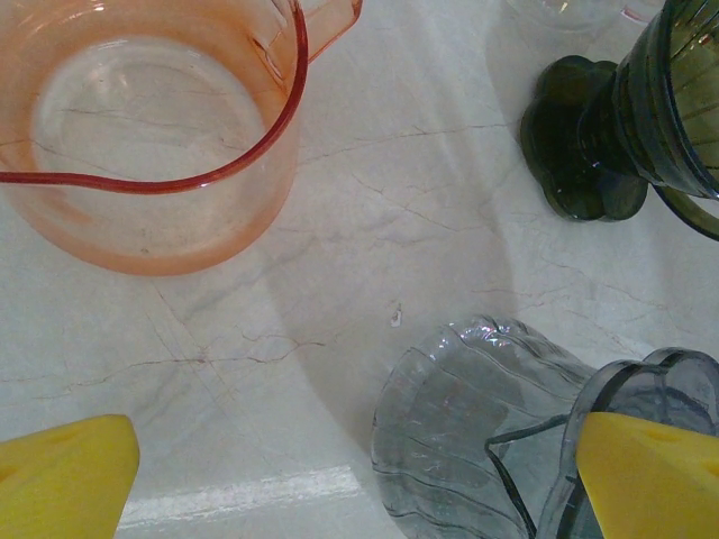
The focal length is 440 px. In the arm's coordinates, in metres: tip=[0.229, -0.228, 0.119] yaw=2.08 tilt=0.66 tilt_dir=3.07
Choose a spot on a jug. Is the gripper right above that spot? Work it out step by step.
Jug: at (151, 126)
Where the gripper would land: (260, 373)
Error right in the image ≈ -0.046 m
Error up in the image ≈ 0.099 m
Image right, in the arm's axes = (cos(yaw), sin(yaw)) = (cos(2.08), sin(2.08)) = (-0.487, 0.873)
Image up, in the arm's axes = (-sin(yaw), cos(yaw)) = (-0.873, -0.487)
Move = error right × image right + error up × image up = -0.046 × (-0.487, 0.873) + 0.099 × (-0.873, -0.487) = (-0.064, -0.088) m
Target = tip + move = (0.229, -0.228) + (-0.064, -0.088) = (0.165, -0.316) m
Length of the move = √((-0.064)² + (-0.088)²) = 0.109 m
Lined up (within 0.02 m)? 0.109 ≥ 0.02, so no
